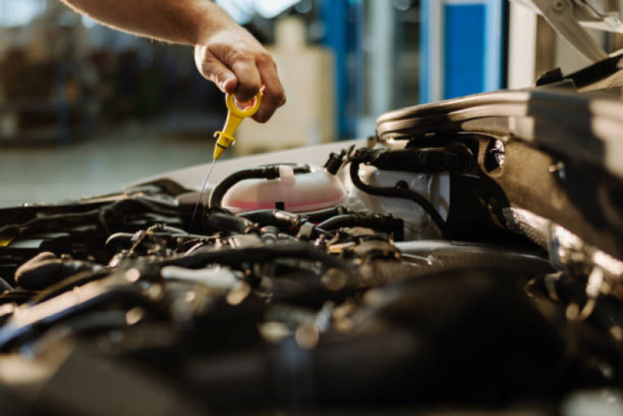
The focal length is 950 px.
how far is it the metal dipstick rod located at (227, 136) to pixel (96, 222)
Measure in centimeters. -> around 24.0 centimeters
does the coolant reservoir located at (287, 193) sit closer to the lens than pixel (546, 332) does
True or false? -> false
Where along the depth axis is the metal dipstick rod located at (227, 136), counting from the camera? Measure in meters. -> around 1.399 meters
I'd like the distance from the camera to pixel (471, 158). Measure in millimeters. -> around 1258 millimeters
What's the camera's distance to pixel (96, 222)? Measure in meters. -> around 1.433 meters
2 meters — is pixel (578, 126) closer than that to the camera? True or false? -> true
